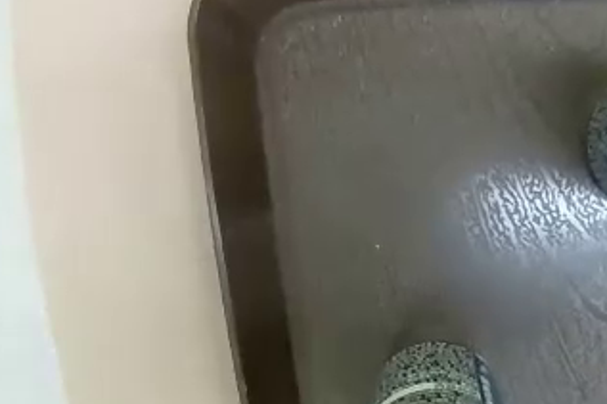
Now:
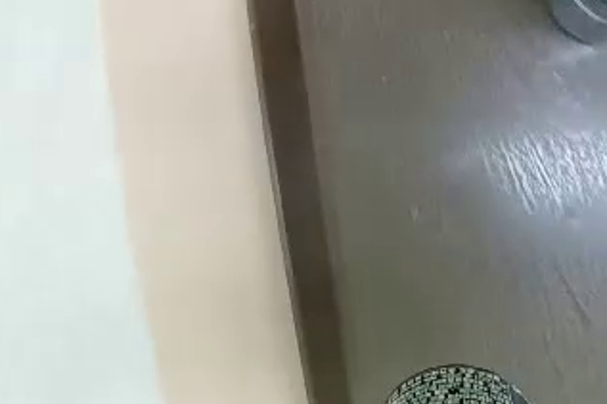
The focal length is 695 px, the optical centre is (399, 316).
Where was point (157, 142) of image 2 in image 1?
[97, 307]
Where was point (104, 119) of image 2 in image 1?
[32, 273]
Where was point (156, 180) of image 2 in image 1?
[98, 351]
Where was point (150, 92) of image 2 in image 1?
[85, 245]
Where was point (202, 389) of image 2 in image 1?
out of view
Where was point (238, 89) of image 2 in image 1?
[193, 248]
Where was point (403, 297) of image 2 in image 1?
out of view
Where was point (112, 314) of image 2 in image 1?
out of view
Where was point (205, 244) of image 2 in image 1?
out of view
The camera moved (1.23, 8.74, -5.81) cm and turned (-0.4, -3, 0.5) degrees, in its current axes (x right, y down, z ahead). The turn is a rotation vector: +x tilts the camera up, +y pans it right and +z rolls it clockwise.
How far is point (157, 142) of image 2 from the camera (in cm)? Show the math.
Same point in image 1: (97, 307)
Lens distortion: too large to triangulate
Depth by eye ≈ 34.6 cm
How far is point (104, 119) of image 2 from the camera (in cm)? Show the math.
Same point in image 1: (32, 273)
Lens distortion: too large to triangulate
Depth by eye ≈ 34.4 cm
